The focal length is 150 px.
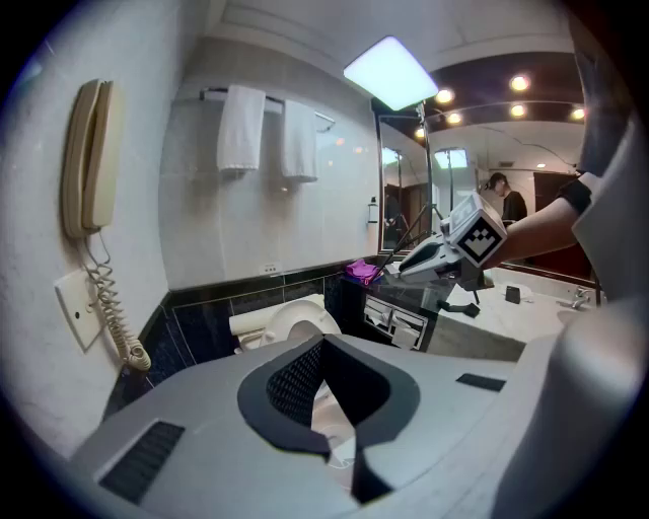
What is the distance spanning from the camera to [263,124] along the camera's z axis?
19.71 inches

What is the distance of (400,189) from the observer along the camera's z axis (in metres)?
1.159

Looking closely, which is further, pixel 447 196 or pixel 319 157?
pixel 447 196

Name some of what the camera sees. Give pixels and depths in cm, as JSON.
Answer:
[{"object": "raised seat", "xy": [292, 325], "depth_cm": 48.1}]

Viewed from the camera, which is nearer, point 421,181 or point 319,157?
point 319,157

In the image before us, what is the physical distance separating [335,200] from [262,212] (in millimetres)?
386

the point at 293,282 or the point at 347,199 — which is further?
the point at 347,199

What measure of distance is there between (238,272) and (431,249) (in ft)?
2.063

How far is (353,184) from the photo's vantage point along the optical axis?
83.5 centimetres

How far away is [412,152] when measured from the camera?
1.218 metres

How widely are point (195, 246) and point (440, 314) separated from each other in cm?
92.3

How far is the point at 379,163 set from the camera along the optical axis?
3.100 ft

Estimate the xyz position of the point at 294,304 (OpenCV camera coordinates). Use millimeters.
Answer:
(-97, 168, 520)

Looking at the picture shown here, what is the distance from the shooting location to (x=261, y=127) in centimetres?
42.8

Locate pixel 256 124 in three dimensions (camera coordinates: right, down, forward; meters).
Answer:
(-0.232, -0.468, 0.413)

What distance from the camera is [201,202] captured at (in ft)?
1.456

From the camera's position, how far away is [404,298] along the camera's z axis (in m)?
0.607

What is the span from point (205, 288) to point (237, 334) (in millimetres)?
215
